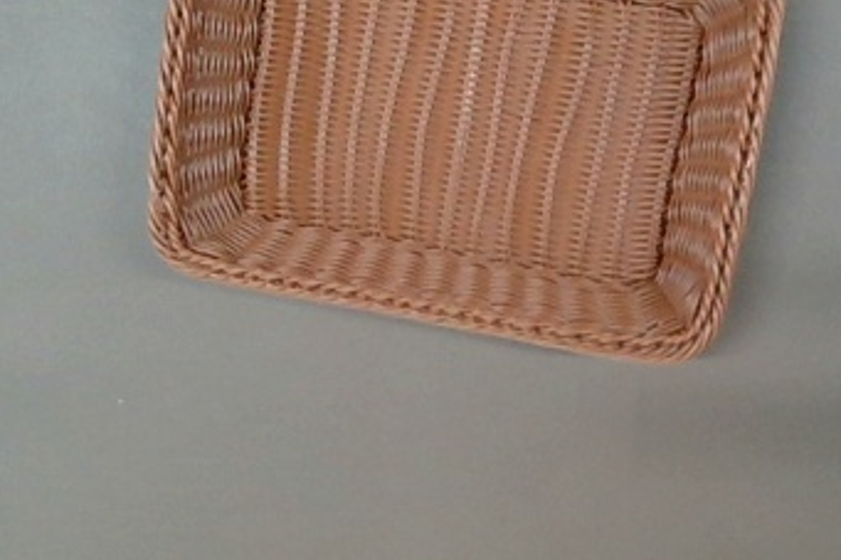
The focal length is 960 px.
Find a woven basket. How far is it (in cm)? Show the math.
Position in the image: (455, 104)
Edge pixels: (165, 51), (755, 160)
Span in the image = sqrt((755 - 165)^2 + (160 - 51)^2) = 600 px
Actual span: about 34.2 cm
Distance from the camera = focal length * actual span / span in the image = 960 * 34.2 / 600 = 54.7 cm
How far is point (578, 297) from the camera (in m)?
0.600
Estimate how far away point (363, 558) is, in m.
0.657
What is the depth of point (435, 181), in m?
0.610
